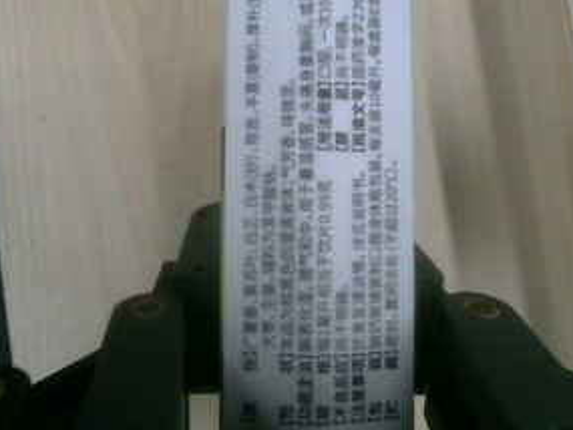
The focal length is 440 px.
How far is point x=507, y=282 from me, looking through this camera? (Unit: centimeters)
about 16.1 cm
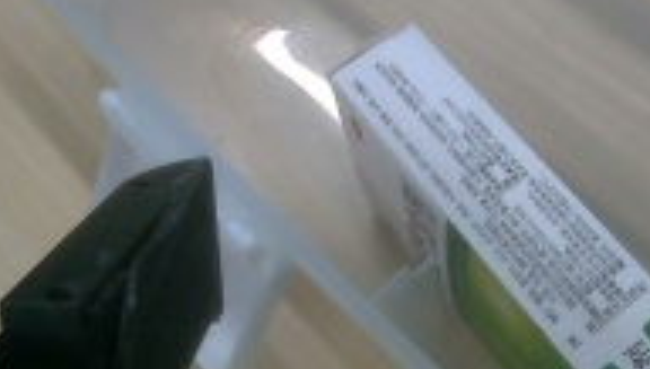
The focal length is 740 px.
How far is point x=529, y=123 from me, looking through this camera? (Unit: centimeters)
about 28.6 cm
